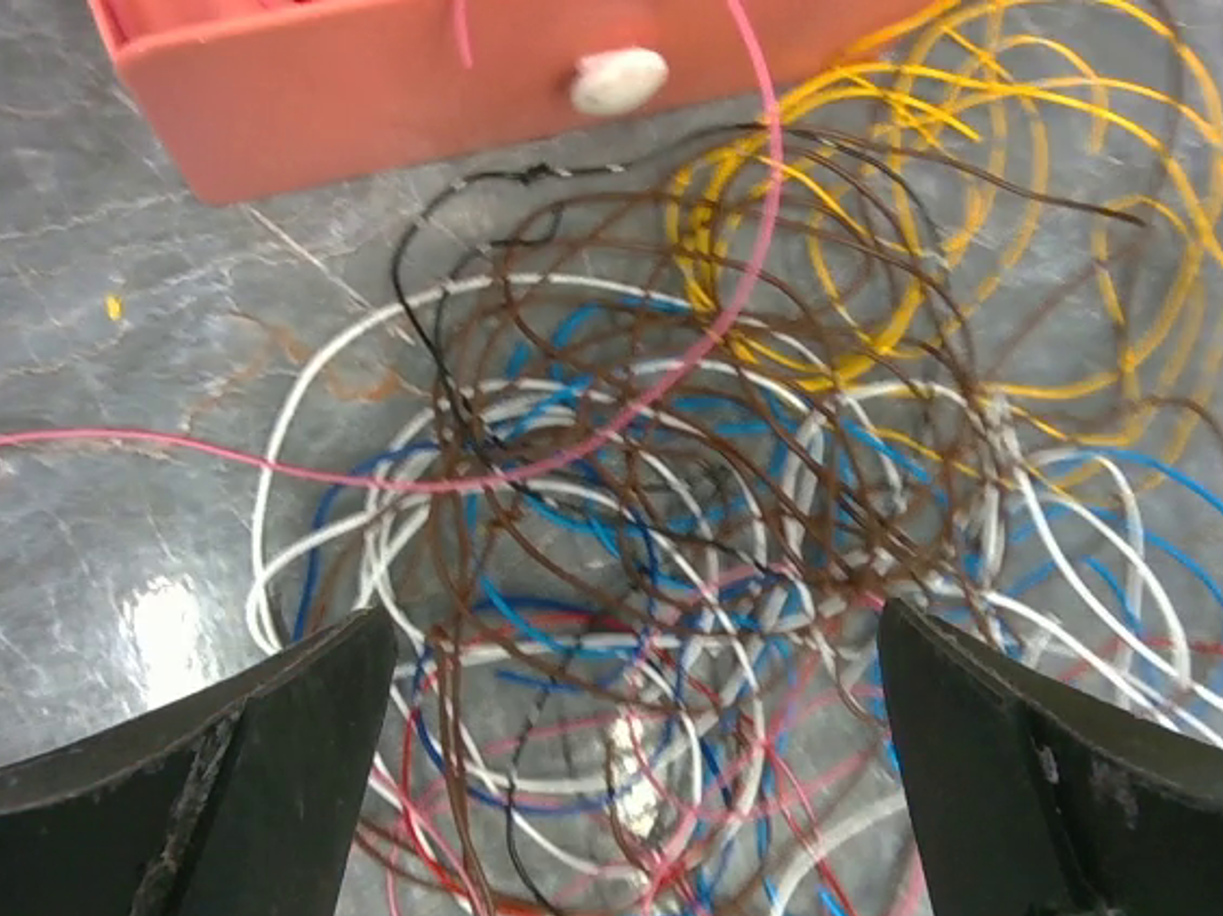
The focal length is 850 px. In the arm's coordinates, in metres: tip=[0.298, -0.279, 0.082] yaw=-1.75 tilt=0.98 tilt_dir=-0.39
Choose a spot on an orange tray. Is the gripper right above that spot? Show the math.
Orange tray: pixel (269, 96)
Going straight down, the gripper lands at: (560, 613)
Error right in the image ≈ -0.064 m
Error up in the image ≈ 0.095 m
Image right, in the arm's axes = (cos(yaw), sin(yaw)) = (cos(-1.75), sin(-1.75)) = (-0.178, -0.984)
Image up, in the arm's axes = (-sin(yaw), cos(yaw)) = (0.984, -0.178)
Move = error right × image right + error up × image up = -0.064 × (-0.178, -0.984) + 0.095 × (0.984, -0.178) = (0.105, 0.046) m
Goal = tip + move = (0.298, -0.279) + (0.105, 0.046) = (0.403, -0.233) m
Length of the move = √(0.105² + 0.046²) = 0.115 m
Lined up (within 0.02 m)? 0.115 ≥ 0.02, so no
